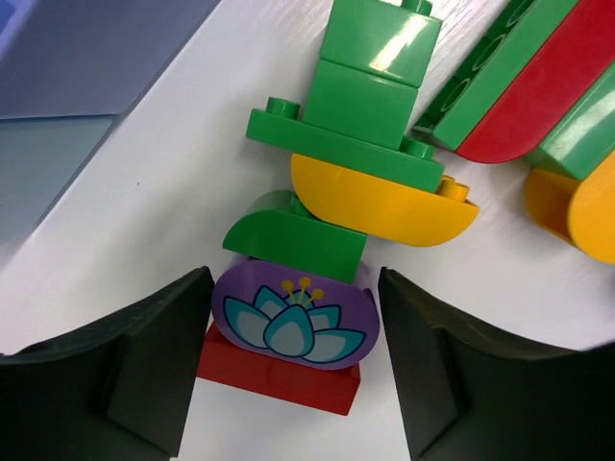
Depth reading at pixel x=366, y=421? Depth: 18.8 cm.
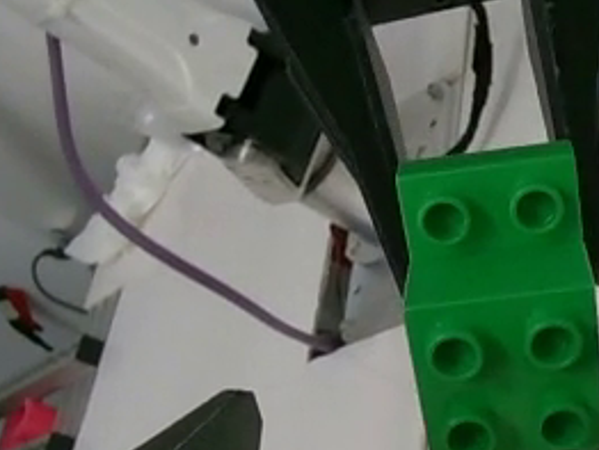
Depth reading at pixel x=339, y=12? Depth: 17.1 cm.
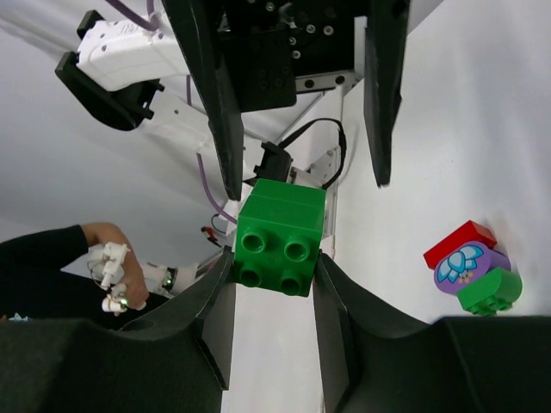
Depth reading at pixel x=90, y=62? Depth: 37.4 cm.
